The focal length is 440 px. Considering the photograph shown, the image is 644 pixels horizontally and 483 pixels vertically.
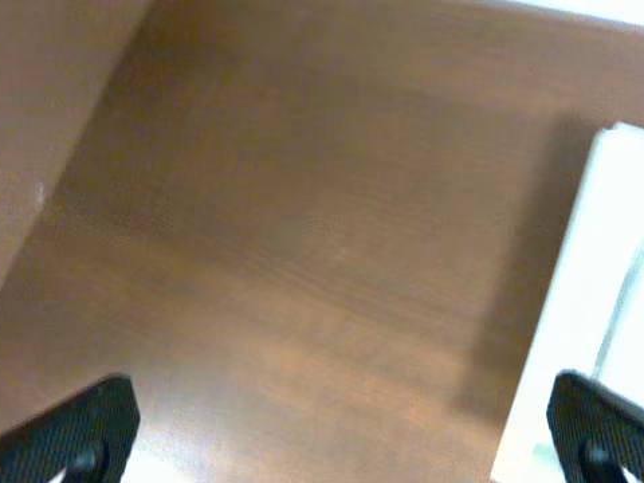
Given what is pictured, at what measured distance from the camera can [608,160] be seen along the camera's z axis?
1.309ft

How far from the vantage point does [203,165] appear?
52.8cm

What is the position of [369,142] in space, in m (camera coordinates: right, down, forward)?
(0.055, -0.113, 0.499)

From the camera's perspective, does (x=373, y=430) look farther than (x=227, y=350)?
No

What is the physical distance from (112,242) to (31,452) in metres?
0.497

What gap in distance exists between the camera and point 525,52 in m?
0.496

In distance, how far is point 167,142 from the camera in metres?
0.545

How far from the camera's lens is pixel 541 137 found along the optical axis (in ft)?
1.524

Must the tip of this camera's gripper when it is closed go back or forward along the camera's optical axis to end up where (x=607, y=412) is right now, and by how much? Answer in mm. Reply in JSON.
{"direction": "back", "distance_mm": 23}

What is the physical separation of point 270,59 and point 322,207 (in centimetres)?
21.3

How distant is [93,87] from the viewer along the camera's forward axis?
1.854 ft

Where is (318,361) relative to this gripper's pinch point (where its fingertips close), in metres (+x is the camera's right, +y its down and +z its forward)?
(-0.007, 0.088, 0.348)

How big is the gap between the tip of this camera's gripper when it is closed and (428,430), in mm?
359

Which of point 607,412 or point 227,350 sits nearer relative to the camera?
point 607,412

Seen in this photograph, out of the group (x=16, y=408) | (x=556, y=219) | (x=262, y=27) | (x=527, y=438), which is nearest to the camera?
(x=527, y=438)

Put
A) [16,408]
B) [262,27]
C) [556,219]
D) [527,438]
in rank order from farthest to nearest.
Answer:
[262,27]
[16,408]
[556,219]
[527,438]

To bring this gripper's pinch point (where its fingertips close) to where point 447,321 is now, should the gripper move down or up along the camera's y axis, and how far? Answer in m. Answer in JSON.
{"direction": "down", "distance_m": 0.046}

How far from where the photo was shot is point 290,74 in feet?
1.778

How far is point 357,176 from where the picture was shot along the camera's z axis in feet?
1.607

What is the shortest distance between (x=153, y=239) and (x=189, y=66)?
0.765ft

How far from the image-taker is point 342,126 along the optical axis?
1.674ft

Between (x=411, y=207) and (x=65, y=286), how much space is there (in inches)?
15.96

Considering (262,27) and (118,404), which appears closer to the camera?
(118,404)

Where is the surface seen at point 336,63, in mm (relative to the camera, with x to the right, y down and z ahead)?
(18, -219, 535)

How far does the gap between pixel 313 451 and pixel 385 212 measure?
0.253 meters

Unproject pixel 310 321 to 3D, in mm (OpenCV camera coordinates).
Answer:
(-11, 83, 455)

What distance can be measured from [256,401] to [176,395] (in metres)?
0.087
